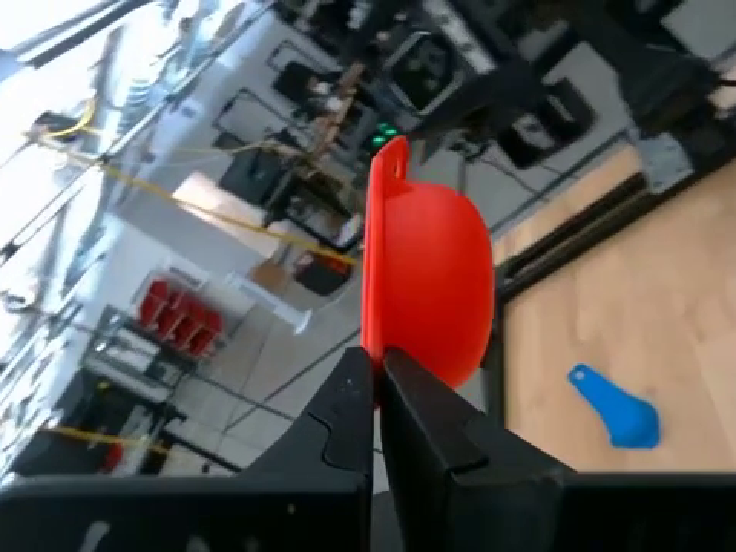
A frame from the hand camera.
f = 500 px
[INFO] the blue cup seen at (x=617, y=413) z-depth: 1.8 ft.
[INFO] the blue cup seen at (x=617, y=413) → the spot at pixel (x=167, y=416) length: 9.6 ft.
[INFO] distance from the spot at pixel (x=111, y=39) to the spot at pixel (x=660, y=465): 15.6 ft.
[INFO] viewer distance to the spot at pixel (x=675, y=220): 2.2 ft.
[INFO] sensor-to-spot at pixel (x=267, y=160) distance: 15.8 ft.
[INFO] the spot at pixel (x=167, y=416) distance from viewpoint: 9.7 ft.
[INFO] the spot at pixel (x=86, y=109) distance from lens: 13.6 ft.
